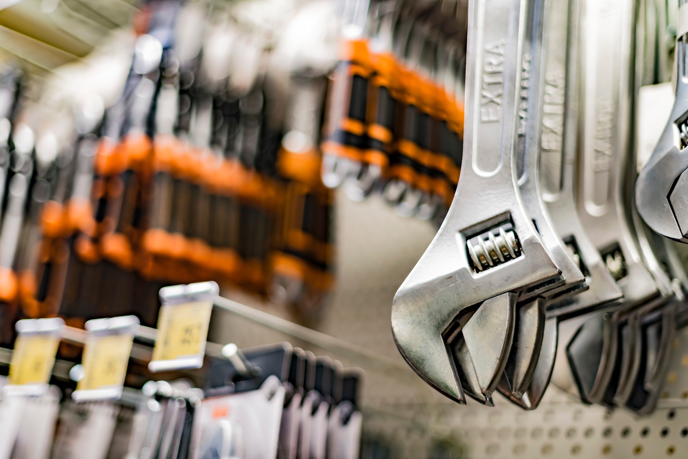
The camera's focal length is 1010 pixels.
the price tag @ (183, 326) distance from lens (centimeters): 60.7
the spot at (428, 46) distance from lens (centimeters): 76.1
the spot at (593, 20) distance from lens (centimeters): 57.7
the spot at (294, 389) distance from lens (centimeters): 59.2
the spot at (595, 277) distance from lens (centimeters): 49.3
